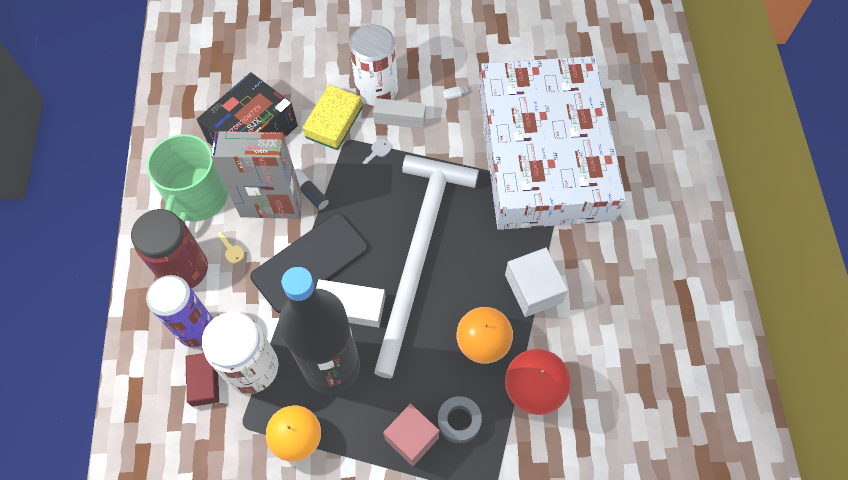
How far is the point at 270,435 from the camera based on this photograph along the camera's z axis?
3.152 feet

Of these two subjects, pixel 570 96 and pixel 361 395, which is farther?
pixel 570 96

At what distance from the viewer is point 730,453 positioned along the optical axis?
0.999 metres

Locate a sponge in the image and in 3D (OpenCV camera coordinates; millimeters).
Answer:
(332, 117), at (-138, -185, 1187)

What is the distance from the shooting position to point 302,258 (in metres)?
1.112

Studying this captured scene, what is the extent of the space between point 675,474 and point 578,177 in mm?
410

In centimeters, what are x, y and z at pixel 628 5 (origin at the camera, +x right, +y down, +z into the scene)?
(34.2, -39.2, 131.4)

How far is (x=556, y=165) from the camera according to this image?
1.108 m

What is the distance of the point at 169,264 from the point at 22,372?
124.2cm

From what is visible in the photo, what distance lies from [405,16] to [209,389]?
68.3 cm

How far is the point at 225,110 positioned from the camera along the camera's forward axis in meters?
1.155

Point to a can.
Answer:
[178,309]

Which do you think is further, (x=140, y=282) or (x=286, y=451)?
(x=140, y=282)

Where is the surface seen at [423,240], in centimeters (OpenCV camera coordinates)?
(-0.1, 0.1, 110.4)

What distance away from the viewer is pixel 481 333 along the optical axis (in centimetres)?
100.0

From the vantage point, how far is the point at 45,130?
2.313 m

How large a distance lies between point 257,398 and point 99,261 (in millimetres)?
1288

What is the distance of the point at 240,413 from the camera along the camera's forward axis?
3.370 feet

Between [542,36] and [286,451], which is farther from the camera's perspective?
[542,36]
